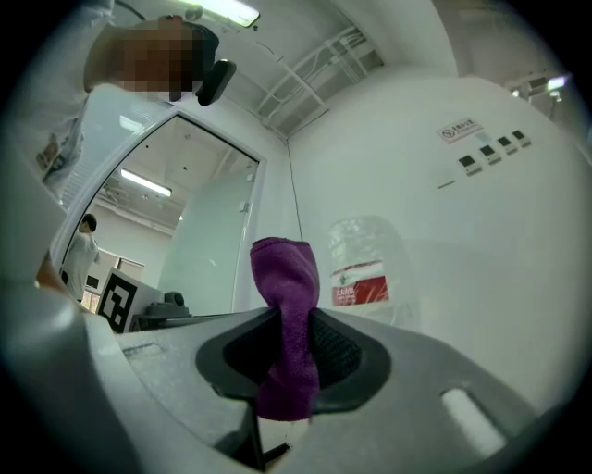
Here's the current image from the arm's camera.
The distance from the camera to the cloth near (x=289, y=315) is 9 cm.
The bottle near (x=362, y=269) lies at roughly 33 cm from the camera.
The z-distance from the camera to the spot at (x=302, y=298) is 10 cm.
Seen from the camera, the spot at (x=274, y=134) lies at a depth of 163 cm.
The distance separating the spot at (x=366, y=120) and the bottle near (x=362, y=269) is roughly 113 cm.
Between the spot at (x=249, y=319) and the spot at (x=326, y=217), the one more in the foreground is the spot at (x=249, y=319).
